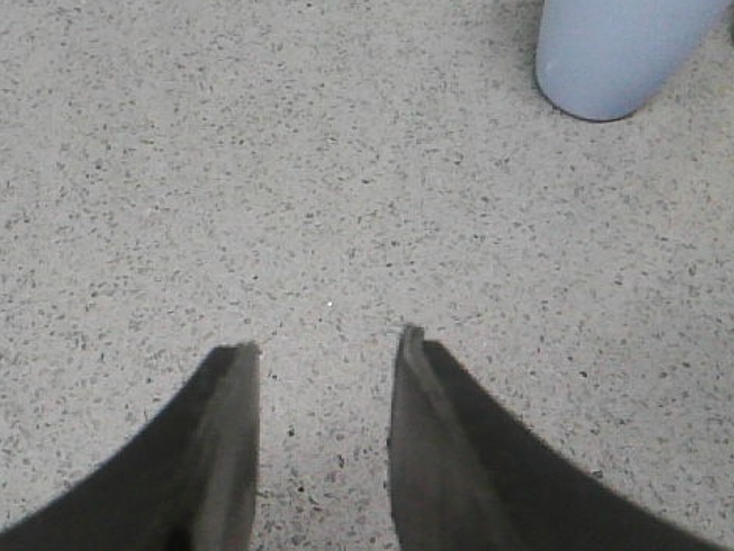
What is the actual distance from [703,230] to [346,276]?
0.525ft

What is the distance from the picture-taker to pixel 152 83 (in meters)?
0.354

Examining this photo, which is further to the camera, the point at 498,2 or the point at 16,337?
the point at 498,2

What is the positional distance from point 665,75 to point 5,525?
31.2 cm

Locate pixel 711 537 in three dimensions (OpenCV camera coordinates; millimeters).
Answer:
(117, 88, 278)

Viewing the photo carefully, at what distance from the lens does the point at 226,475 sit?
9.5cm

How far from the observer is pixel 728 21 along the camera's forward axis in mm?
421

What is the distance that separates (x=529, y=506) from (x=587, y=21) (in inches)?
11.20

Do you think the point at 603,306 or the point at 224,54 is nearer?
the point at 603,306

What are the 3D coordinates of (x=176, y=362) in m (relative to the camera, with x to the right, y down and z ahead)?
(-0.071, 0.032, 0.286)

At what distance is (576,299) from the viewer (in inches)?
12.63

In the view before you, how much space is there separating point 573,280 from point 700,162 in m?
0.099

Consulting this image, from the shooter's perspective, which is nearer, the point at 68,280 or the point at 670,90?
the point at 68,280

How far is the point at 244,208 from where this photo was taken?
32.4 centimetres

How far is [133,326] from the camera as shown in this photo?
291 millimetres

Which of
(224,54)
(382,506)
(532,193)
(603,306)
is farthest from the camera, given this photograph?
(224,54)

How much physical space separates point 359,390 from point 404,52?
0.599 ft

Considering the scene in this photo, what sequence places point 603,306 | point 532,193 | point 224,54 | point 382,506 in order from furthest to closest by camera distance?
point 224,54, point 532,193, point 603,306, point 382,506

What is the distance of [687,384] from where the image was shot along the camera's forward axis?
1.010ft

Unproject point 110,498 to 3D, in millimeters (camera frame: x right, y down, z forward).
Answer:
(-25, 21, 74)

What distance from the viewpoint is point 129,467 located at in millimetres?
81

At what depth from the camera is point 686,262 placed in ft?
1.106

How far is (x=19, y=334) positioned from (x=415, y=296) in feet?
0.500
